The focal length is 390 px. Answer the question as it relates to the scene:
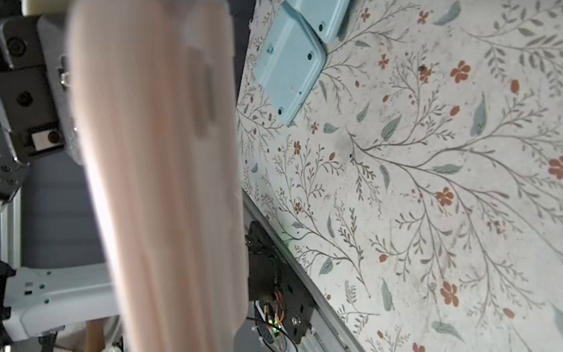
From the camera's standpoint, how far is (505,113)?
0.293 metres

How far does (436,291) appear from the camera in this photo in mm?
339

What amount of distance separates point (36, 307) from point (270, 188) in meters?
0.339

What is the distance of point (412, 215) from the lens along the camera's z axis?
0.364m

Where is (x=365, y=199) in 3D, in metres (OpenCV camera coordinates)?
(0.088, 0.023, 0.423)

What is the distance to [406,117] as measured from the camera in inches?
14.80

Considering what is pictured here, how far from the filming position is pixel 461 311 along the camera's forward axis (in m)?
0.318

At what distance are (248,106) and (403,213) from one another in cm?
40.0

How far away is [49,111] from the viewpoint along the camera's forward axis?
18.7 centimetres

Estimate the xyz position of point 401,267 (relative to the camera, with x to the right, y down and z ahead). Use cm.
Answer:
(11.1, 8.0, 37.4)

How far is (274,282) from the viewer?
565 mm

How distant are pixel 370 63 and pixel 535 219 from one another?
21.9cm

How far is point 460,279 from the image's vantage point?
32.0 cm

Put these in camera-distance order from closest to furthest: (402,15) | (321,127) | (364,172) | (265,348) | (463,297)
(463,297) < (402,15) < (364,172) < (321,127) < (265,348)

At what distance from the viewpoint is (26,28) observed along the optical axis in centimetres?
17.9

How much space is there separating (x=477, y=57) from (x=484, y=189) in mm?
96

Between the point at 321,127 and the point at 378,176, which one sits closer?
the point at 378,176

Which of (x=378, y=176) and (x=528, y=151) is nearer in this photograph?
(x=528, y=151)

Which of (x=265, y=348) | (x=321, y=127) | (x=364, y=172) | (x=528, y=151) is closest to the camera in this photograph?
(x=528, y=151)

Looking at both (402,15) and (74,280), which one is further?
(74,280)

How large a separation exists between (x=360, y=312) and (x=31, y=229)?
2.057 feet

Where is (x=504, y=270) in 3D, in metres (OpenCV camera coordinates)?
(0.160, 0.063, 0.290)

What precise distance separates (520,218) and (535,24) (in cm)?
12.4
